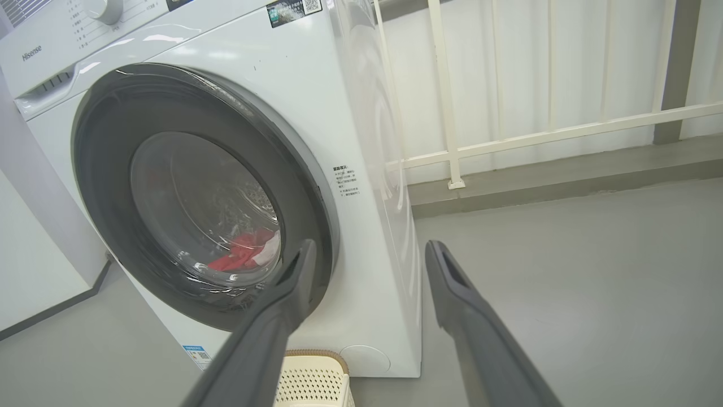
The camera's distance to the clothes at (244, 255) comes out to 0.561 meters.
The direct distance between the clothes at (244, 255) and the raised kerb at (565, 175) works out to 1.136 meters.
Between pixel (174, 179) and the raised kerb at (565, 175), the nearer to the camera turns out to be pixel (174, 179).
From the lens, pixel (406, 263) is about 0.553 meters away.
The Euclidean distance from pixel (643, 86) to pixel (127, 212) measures 1.626 meters.
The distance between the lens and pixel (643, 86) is 0.978 meters.
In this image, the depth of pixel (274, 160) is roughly 0.350 meters.
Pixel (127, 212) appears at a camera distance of 0.486 meters.
